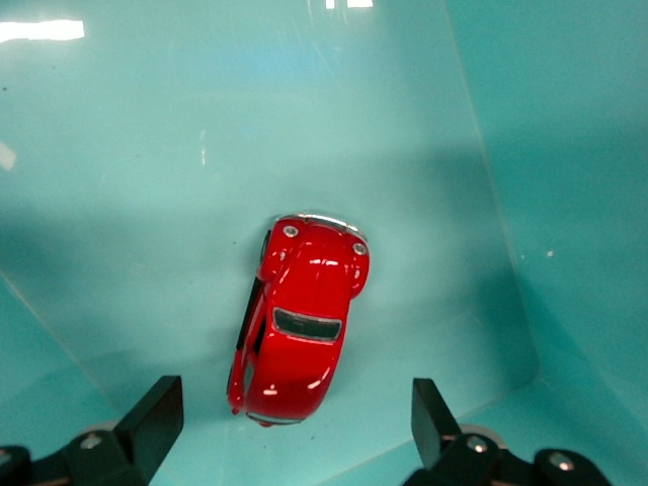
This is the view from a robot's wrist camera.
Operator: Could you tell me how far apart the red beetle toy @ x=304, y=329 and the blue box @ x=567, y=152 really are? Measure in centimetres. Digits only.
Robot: 12.1
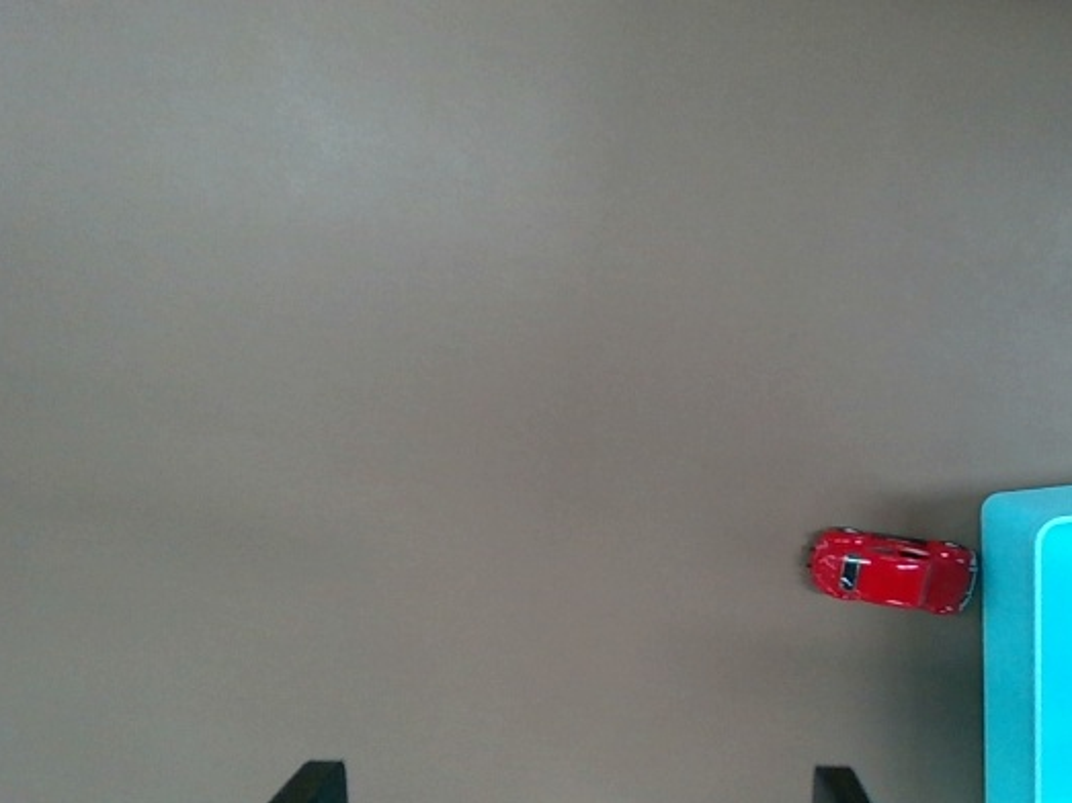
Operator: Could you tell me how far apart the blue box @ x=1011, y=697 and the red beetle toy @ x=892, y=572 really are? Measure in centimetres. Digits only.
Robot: 10.9
